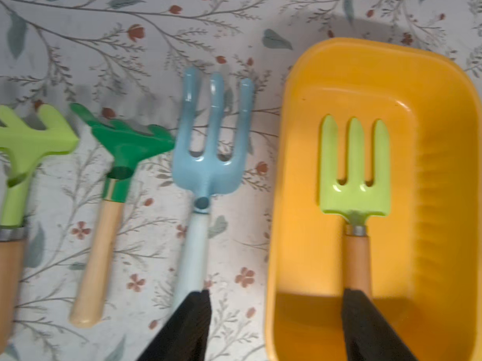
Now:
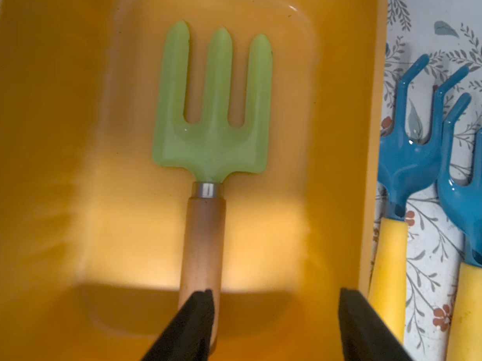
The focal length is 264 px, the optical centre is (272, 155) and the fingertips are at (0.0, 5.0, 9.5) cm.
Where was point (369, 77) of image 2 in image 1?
[474, 163]
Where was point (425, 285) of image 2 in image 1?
out of view
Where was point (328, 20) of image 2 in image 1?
[430, 114]
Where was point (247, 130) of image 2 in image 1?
[378, 188]
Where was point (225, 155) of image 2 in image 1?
[366, 205]
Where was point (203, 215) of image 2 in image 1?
[360, 247]
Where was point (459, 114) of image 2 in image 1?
out of view
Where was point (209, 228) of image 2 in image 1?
[365, 256]
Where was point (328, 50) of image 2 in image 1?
[428, 131]
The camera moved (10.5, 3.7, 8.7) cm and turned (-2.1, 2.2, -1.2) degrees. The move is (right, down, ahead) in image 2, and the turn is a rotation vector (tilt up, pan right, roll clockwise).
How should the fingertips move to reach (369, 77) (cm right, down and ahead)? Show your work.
Same point in image 1: (474, 163)
Lens distortion: small
Without the rotation = (474, 163) rotated by (2.1, -2.2, 1.2) degrees = (458, 157)
Parallax in x = 458 - 369 = 89 px
Pixels from centre = 458 - 272 = 186 px
Depth = (focal length * move right - pixels from centre * move ahead) / parallax = (264 * 10.5 - 186 * 8.7) / 89 = (2772 - 1618.2) / 89 = 1153.8 / 89 = 13.0 cm
Right of the camera ≈ 4.7 cm
Down from the camera ≈ -3.6 cm
From the fingertips = (right, down, depth) - fingertips = (4.7, -3.6, 13.0) - (0.0, 5.0, 9.5) = (4.7, -8.6, 3.5) cm
Between the fingers? no
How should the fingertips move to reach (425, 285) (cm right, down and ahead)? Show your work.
Same point in image 1: out of view, so can't triangulate
Estimated depth ≈ 19.6 cm
Right of the camera ≈ 11.4 cm
Down from the camera ≈ 9.1 cm
From the fingertips = (right, down, depth) - fingertips = (11.4, 9.1, 19.6) - (0.0, 5.0, 9.5) = (11.4, 4.1, 10.1) cm
Between the fingers? no
